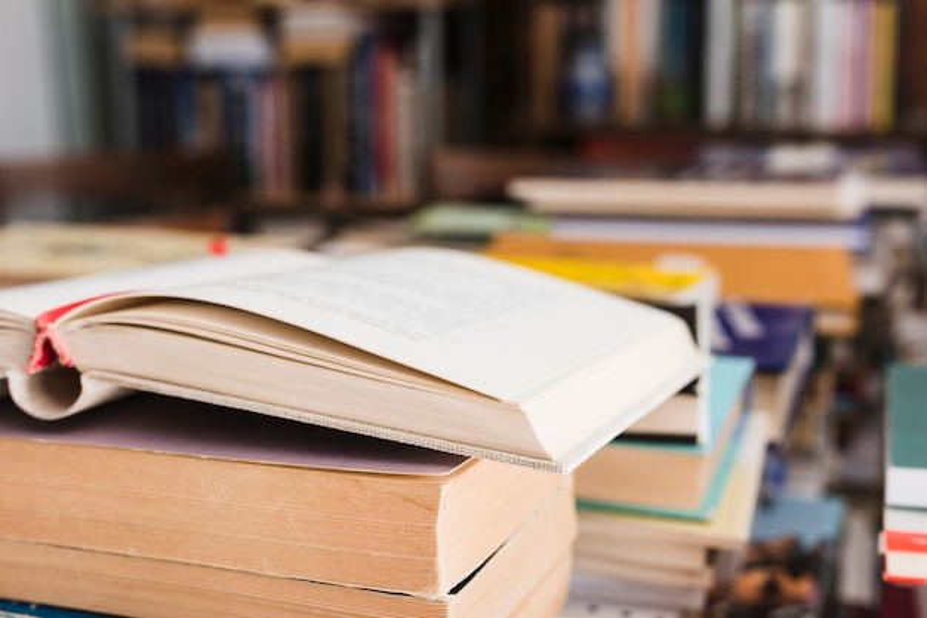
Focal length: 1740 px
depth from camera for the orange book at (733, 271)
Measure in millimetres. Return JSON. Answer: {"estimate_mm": 854}
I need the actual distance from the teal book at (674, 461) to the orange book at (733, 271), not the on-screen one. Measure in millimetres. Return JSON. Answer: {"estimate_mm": 293}
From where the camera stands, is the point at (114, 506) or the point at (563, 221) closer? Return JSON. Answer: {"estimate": "point at (114, 506)"}
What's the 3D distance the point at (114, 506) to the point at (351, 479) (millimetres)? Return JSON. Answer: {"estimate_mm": 74}
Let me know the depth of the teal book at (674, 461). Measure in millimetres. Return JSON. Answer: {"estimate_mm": 577}
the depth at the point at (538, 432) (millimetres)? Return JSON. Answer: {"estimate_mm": 475}
